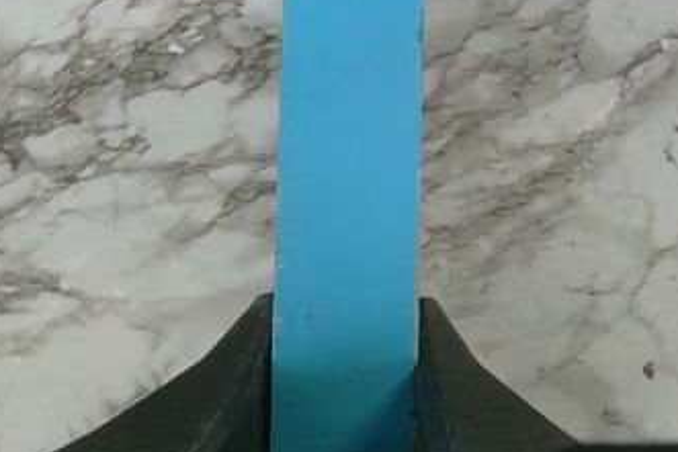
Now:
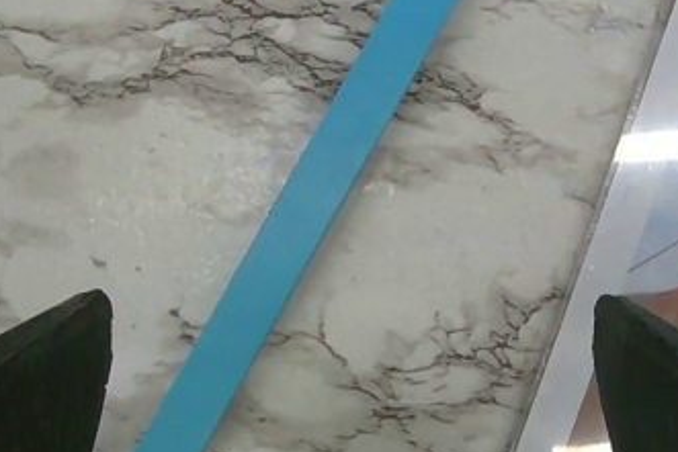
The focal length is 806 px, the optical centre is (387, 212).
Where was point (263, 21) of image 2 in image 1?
out of view
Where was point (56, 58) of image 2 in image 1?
out of view
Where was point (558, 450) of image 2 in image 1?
out of view
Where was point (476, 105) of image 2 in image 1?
[57, 288]
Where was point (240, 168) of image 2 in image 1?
out of view
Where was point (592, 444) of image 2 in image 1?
out of view
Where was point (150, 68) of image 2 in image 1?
out of view
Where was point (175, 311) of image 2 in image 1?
out of view
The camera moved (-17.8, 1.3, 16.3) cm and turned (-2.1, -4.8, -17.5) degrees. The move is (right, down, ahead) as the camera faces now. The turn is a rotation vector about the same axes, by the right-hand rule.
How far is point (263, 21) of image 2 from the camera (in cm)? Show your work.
Same point in image 1: out of view, so can't triangulate
Depth ≈ 29.3 cm
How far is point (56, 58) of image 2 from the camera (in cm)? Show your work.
Same point in image 1: out of view, so can't triangulate
Depth ≈ 29.4 cm
